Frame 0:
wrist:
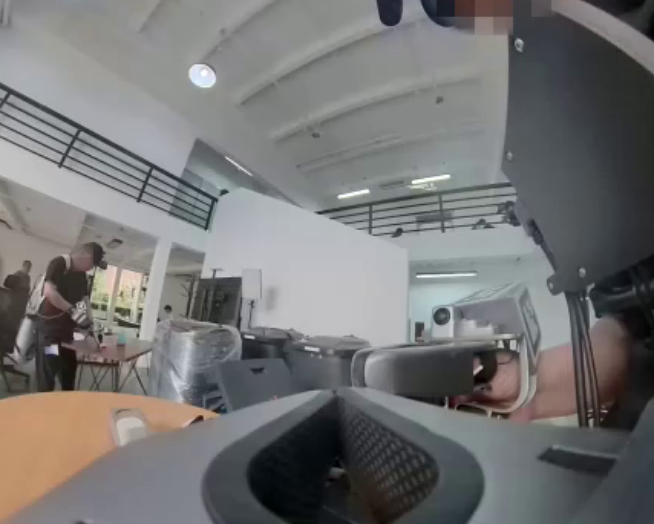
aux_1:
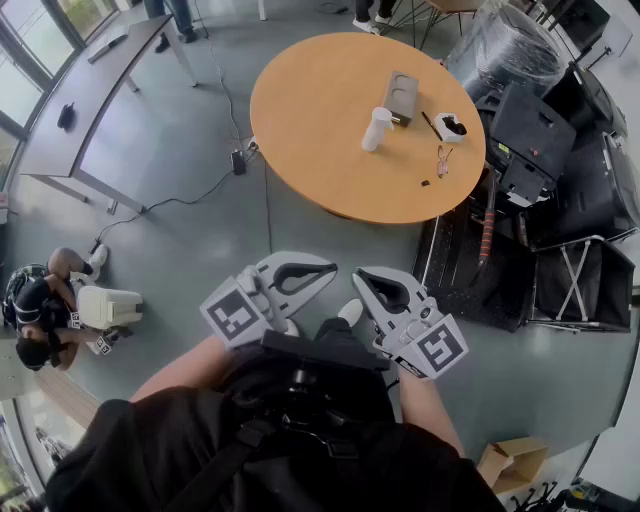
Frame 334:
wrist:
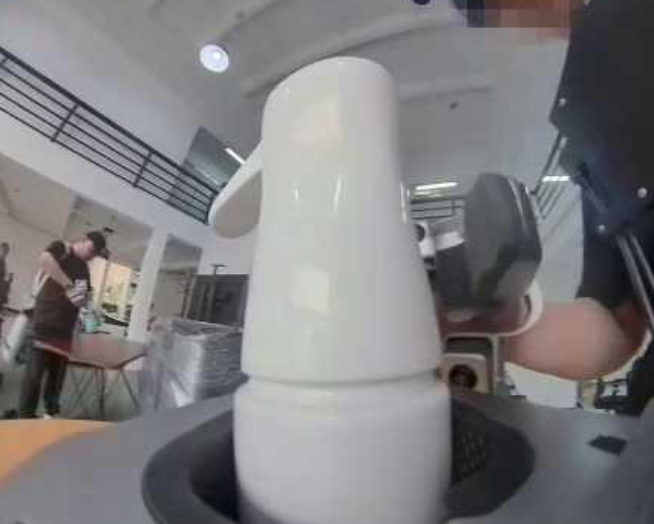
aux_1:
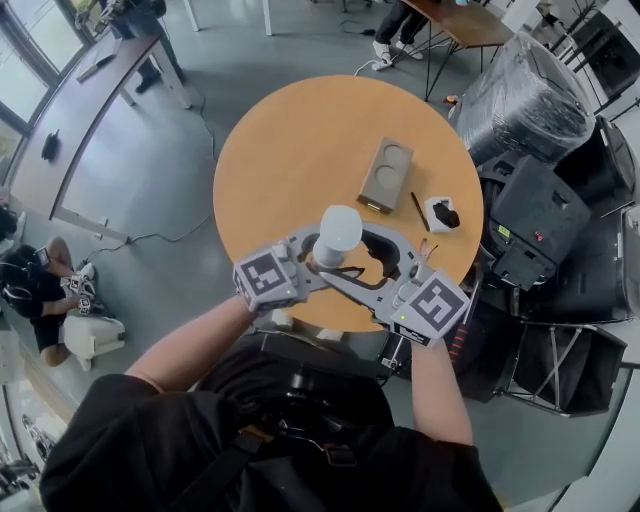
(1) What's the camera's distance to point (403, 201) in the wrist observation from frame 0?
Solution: About 5.13 meters
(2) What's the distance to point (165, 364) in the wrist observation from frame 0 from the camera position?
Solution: About 1.61 meters
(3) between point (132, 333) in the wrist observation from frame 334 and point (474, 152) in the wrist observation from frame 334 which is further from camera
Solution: Point (474, 152) in the wrist observation from frame 334
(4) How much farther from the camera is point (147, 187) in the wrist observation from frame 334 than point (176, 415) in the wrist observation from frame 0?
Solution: 3.05 meters
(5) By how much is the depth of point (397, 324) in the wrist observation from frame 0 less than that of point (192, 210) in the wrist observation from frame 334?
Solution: 2.25 meters
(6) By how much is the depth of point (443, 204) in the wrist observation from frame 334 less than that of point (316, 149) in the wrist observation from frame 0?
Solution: 2.40 meters
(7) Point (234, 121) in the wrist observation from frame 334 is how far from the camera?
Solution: About 5.58 meters
